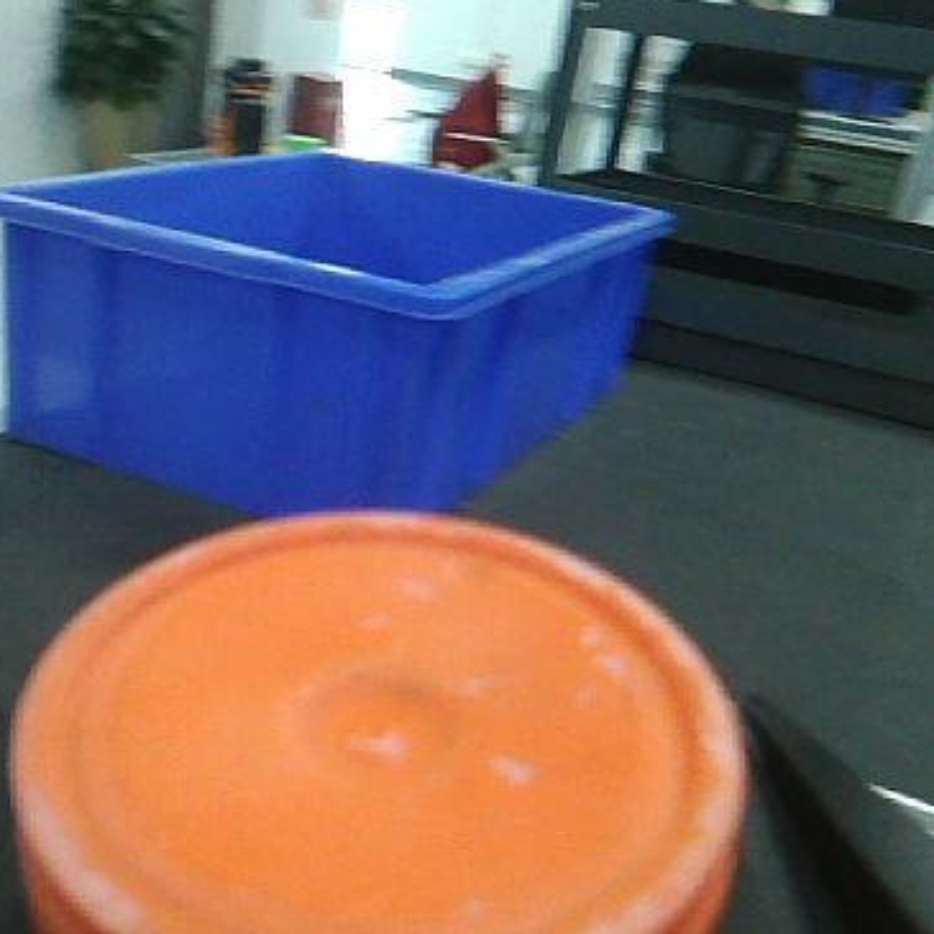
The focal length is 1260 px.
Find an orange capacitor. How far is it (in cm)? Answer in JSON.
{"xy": [382, 784], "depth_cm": 7.8}
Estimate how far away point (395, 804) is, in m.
0.08
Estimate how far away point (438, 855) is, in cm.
7.3
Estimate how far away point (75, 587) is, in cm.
71.6
